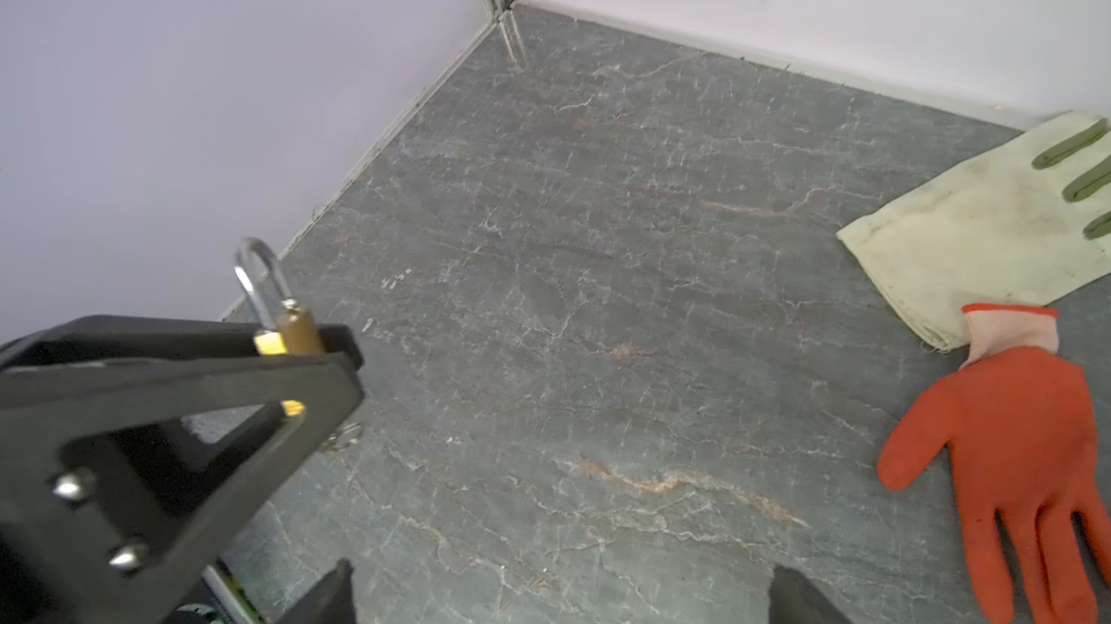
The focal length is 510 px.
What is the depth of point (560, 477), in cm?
41.7
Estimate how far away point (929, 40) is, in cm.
49.1
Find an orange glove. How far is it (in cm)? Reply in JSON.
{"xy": [1011, 412], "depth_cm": 34.5}
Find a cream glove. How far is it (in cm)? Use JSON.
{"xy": [1045, 212], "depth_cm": 41.3}
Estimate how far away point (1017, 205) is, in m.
0.420
